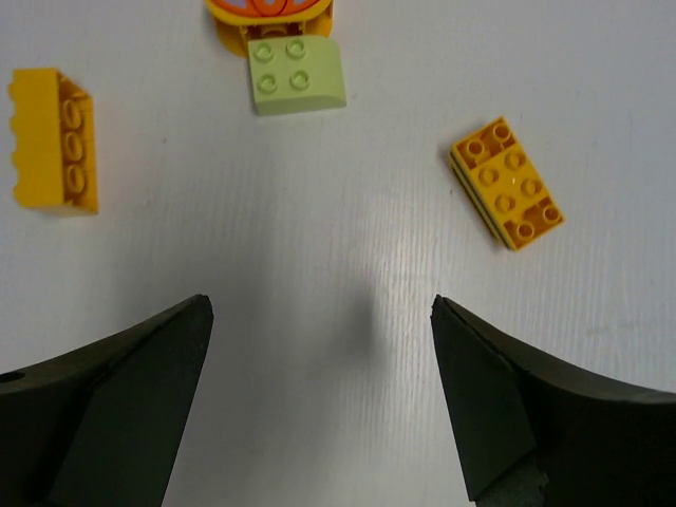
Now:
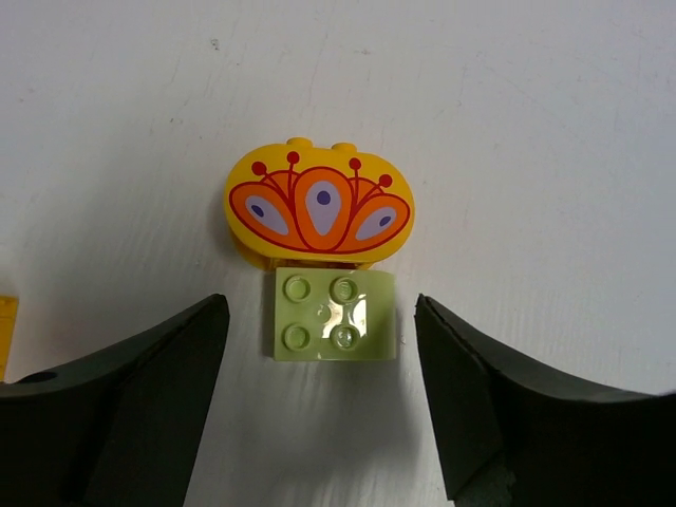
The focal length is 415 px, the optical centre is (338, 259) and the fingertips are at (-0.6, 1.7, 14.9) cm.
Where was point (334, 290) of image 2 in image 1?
[288, 49]
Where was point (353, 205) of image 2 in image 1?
out of view
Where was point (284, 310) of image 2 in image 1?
[257, 67]
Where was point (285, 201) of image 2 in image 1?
out of view
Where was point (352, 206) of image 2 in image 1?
out of view
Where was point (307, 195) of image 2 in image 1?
out of view
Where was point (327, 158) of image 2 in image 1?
out of view
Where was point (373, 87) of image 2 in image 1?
out of view
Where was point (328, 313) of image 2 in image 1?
[286, 64]
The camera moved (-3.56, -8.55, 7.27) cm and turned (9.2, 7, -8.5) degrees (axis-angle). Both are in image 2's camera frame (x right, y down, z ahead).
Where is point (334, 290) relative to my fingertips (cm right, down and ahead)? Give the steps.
Match in image 1: (288, 49)
Lens distortion: small
With the camera's turn undone = (288, 49) rotated by (-9.2, -7, 8.5) degrees = (266, 116)
Shift in y = 116 - 290 = -174 px
Pixels from centre = 116 - 259 = -143 px
Depth = (focal length * move down - pixels from centre * move ahead) / shift = (415 * (-8.55) - (-143) * 7.27) / (-174) = (-3548.25 - (-1039.61)) / (-174) = -2508.64 / (-174) = 14.4 cm
Right of the camera = (x - centre x) * depth / focal length = (334 - 338) * 14.4 / 415 = -0.1 cm
Down from the camera = (y - centre y) * depth / focal length = (290 - 259) * 14.4 / 415 = 1.1 cm
Offset = (right, down, depth) - fingertips = (-0.1, 1.1, 14.4) - (-0.6, 1.7, 14.9) = (0.5, -0.6, -0.5) cm
Would closing now pinch that exact spot? yes
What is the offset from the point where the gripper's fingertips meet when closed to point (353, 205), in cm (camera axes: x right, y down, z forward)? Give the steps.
Match in image 1: out of view, so can't triangulate
Depth by eye ~ 13.6 cm
Right of the camera = (x - centre x) * depth / focal length = (353 - 338) * 13.6 / 415 = 0.5 cm
Down from the camera = (y - centre y) * depth / focal length = (205 - 259) * 13.6 / 415 = -1.8 cm
Offset = (right, down, depth) - fingertips = (0.5, -1.8, 13.6) - (-0.6, 1.7, 14.9) = (1.1, -3.5, -1.3) cm
Would closing now pinch that exact spot? no
